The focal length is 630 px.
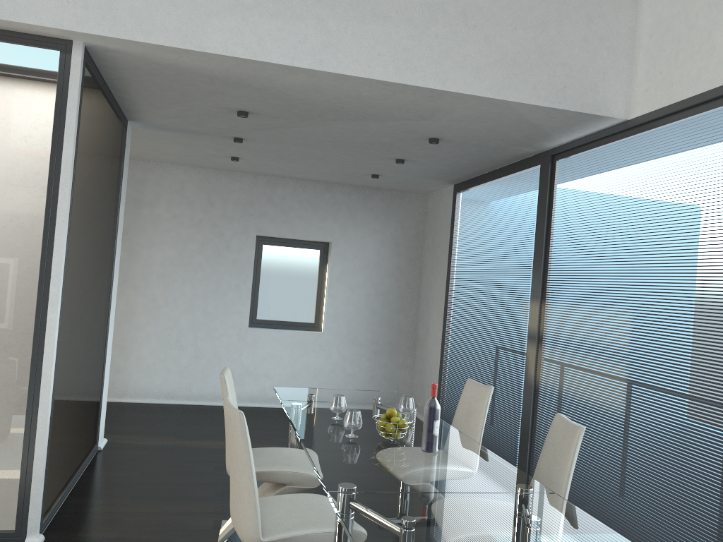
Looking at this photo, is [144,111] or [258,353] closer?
[144,111]

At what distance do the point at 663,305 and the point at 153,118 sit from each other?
12.9 feet

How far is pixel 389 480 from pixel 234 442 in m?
0.66

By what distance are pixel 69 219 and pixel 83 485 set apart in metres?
1.94

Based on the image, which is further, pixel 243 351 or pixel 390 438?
pixel 243 351

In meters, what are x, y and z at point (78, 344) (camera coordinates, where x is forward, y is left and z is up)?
(3.98, 1.80, -0.47)

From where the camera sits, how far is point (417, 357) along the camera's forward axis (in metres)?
7.60

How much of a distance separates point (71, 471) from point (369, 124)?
10.3ft

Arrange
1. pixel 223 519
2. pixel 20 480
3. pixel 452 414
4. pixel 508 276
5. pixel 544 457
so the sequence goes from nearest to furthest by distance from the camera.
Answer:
pixel 544 457
pixel 20 480
pixel 223 519
pixel 508 276
pixel 452 414

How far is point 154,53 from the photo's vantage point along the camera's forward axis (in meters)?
3.48

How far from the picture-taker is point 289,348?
7.39 m

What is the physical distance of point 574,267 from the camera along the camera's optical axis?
14.8ft

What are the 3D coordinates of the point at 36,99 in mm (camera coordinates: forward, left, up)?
(3343, 1736, 918)

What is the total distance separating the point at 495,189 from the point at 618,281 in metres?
2.14

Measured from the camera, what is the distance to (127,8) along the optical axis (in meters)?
3.30

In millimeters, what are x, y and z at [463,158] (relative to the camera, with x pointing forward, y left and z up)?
(5528, -901, 994)

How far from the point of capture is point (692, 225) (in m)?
3.37

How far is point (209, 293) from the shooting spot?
718 centimetres

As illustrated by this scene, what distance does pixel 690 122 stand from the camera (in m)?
3.50

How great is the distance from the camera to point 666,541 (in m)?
3.40

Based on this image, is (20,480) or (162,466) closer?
(20,480)

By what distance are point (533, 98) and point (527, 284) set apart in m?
1.73

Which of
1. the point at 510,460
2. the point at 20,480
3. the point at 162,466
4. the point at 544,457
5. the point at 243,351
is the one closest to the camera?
the point at 544,457
